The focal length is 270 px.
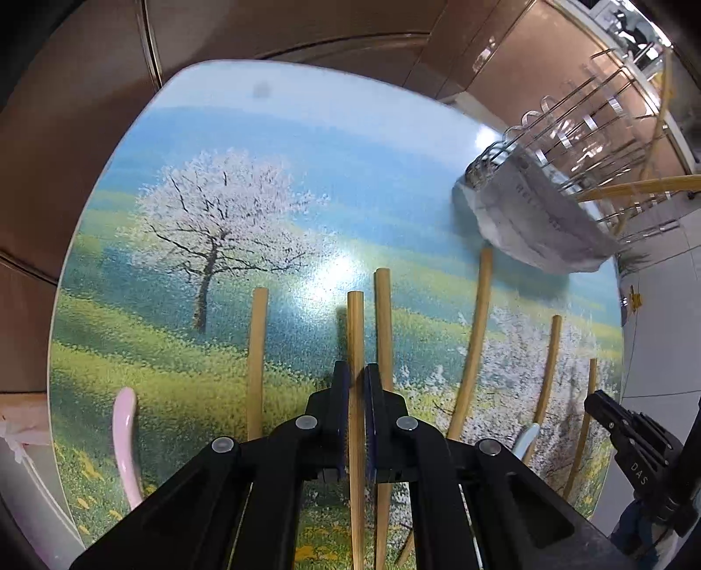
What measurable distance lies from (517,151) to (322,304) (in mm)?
145

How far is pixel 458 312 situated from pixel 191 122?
0.244 m

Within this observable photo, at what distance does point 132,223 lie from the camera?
12.3 cm

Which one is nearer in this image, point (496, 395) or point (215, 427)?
point (215, 427)

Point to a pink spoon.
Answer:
(125, 441)

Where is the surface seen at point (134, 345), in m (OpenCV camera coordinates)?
(-0.124, 0.026, 0.112)

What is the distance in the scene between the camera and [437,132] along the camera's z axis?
0.202 metres

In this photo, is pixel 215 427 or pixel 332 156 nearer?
pixel 215 427

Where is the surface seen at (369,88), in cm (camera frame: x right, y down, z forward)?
(1.3, -19.7, 19.6)

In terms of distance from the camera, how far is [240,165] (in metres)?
0.150

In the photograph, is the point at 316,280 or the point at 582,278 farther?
the point at 582,278

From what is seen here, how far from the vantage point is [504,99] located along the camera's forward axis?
2.529ft

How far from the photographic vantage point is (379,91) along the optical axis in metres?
0.198

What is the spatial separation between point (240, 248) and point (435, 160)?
163 mm

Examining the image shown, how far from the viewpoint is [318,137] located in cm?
16.9

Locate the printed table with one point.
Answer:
(270, 144)

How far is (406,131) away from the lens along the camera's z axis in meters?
0.192

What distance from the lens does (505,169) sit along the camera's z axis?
0.428ft

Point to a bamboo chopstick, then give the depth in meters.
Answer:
(353, 333), 0.140 meters

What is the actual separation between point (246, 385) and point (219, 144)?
0.523ft
